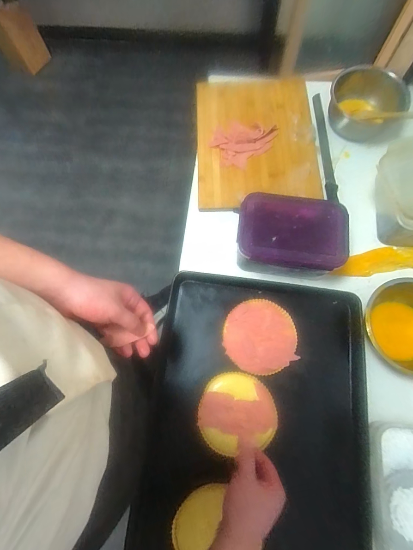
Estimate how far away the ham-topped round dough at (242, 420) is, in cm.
55.6
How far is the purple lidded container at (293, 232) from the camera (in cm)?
61.9
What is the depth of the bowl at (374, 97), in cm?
73.0
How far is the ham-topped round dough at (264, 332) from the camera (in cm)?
60.1
